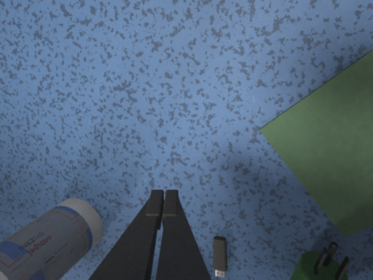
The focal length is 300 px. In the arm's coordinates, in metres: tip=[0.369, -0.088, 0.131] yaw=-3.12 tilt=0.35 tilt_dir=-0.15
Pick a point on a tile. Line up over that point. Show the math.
Tile: at (333, 145)
Spot straight below the gripper: (219, 136)
Gap right in the picture ≈ 0.071 m
Gap up in the picture ≈ 0.003 m
Picture right, in the arm's axes = (cos(yaw), sin(yaw)) = (cos(-3.12), sin(-3.12)) = (-1.000, -0.022)
Picture up, in the arm's axes = (-sin(yaw), cos(yaw)) = (0.022, -1.000)
Move = gap right · picture right + gap up · picture up = 0.071 · (-1.000, -0.022) + 0.003 · (0.022, -1.000) = (-0.071, -0.005) m
Target = tip + move = (0.369, -0.088) + (-0.071, -0.005) = (0.298, -0.093) m
Length of the move = √((-0.071)² + (-0.005)²) = 0.071 m
Lined up before the move (within 0.02 m)? 0.071 ≥ 0.02, so no
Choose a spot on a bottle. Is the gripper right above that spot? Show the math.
Bottle: at (51, 242)
Spot straight below the gripper: (219, 136)
Gap right in the picture ≈ -0.112 m
Gap up in the picture ≈ -0.080 m
Picture right, in the arm's axes = (cos(yaw), sin(yaw)) = (cos(-3.12), sin(-3.12)) = (-1.000, -0.022)
Picture up, in the arm's axes = (-sin(yaw), cos(yaw)) = (0.022, -1.000)
Move = gap right · picture right + gap up · picture up = -0.112 · (-1.000, -0.022) + (-0.080) · (0.022, -1.000) = (0.110, 0.082) m
Target = tip + move = (0.369, -0.088) + (0.110, 0.082) = (0.479, -0.006) m
Length of the move = √(0.110² + 0.082²) = 0.137 m
Lined up (within 0.02 m)? 0.137 ≥ 0.02, so no
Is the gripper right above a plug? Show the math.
Plug: at (220, 256)
Spot straight below the gripper: (219, 136)
Gap right in the picture ≈ 0.005 m
Gap up in the picture ≈ -0.093 m
Picture right, in the arm's axes = (cos(yaw), sin(yaw)) = (cos(-3.12), sin(-3.12)) = (-1.000, -0.022)
Picture up, in the arm's axes = (-sin(yaw), cos(yaw)) = (0.022, -1.000)
Move = gap right · picture right + gap up · picture up = 0.005 · (-1.000, -0.022) + (-0.093) · (0.022, -1.000) = (-0.007, 0.093) m
Target = tip + move = (0.369, -0.088) + (-0.007, 0.093) = (0.362, 0.005) m
Length of the move = √((-0.007)² + 0.093²) = 0.093 m
Lined up (within 0.02 m)? 0.093 ≥ 0.02, so no
